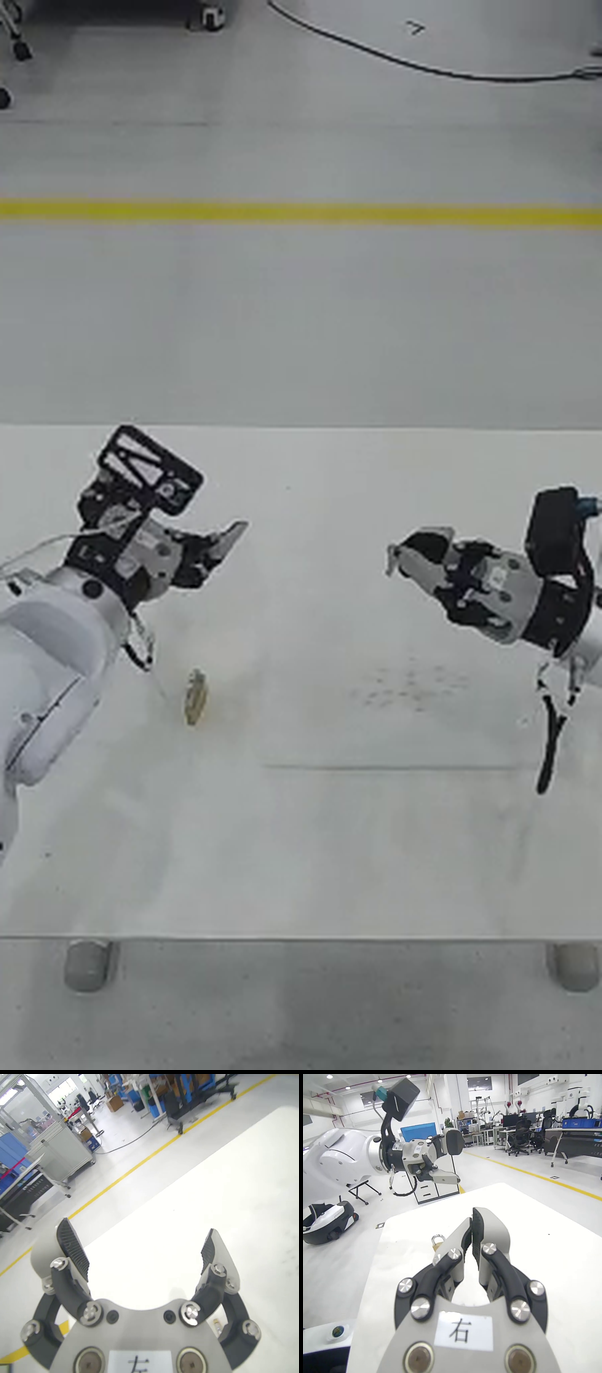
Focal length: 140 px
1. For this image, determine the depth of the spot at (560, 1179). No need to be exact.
2.03 m.
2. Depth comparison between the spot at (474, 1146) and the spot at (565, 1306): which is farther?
The spot at (474, 1146).
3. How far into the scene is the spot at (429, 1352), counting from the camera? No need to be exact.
0.06 m.
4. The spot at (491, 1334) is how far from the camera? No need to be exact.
0.06 m.
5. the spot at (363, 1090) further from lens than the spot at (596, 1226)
Yes.
